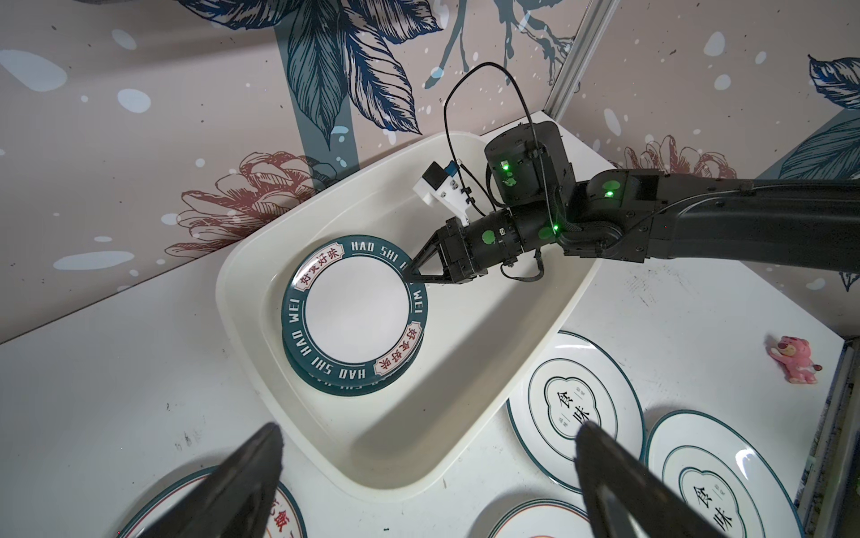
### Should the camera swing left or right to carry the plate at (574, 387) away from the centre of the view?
left

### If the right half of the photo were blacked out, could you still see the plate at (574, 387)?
no

